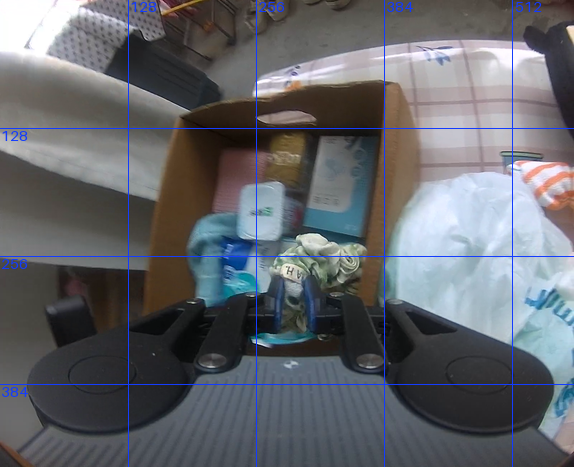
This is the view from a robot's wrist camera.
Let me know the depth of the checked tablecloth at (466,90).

around 22.9cm

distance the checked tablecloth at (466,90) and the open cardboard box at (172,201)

around 38.8cm

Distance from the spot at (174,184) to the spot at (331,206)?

around 20.2cm

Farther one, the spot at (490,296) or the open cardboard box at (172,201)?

the open cardboard box at (172,201)

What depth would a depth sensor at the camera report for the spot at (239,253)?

around 31.4cm

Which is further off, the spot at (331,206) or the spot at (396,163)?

the spot at (331,206)

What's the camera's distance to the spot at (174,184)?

around 32.6cm

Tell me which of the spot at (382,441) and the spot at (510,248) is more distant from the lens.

the spot at (510,248)

